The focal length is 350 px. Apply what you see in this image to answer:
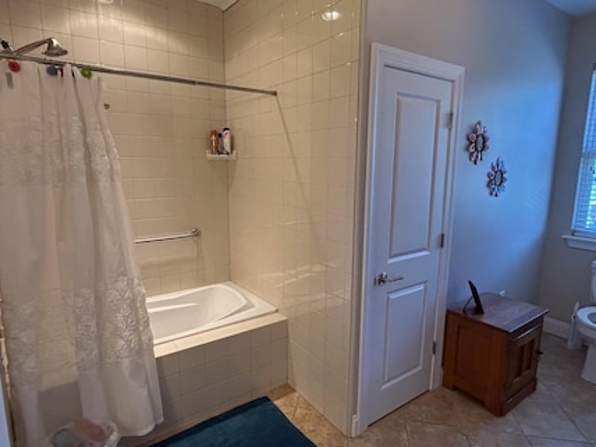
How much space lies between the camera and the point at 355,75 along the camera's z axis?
1.66m

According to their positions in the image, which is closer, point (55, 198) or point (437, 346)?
point (55, 198)

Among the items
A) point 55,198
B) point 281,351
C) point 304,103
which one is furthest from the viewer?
point 281,351

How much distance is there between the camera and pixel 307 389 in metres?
2.27

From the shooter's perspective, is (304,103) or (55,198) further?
(304,103)

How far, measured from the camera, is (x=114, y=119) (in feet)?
7.69

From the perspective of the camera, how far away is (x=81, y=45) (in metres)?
2.19

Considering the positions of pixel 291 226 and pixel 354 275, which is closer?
pixel 354 275

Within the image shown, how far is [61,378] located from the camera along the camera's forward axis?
161cm

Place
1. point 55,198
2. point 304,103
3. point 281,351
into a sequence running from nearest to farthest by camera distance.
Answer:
point 55,198 → point 304,103 → point 281,351

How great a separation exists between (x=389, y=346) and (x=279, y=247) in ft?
2.99

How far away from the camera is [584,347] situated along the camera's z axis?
9.41ft

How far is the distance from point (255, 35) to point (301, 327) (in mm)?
1943

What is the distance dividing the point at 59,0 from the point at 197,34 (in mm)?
843

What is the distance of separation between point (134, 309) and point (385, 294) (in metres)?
1.31

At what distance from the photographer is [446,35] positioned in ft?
6.42

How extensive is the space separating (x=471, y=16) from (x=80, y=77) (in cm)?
212

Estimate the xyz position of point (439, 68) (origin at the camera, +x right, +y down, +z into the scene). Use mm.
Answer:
(769, -842, 1924)

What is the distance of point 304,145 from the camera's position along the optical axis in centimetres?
203

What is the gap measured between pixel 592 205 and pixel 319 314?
2449 mm

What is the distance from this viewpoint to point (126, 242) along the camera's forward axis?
5.51ft

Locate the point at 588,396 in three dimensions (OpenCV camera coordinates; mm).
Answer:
(1890, 1125, 2317)

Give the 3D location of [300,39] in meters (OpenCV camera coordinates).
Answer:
(0.01, -1.03, 1.97)
